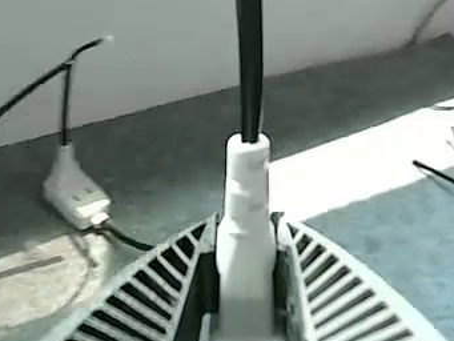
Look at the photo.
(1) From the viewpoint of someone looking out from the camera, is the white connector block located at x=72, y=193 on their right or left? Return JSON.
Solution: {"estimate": "left"}
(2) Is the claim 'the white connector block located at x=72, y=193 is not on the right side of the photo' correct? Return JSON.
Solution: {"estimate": "yes"}
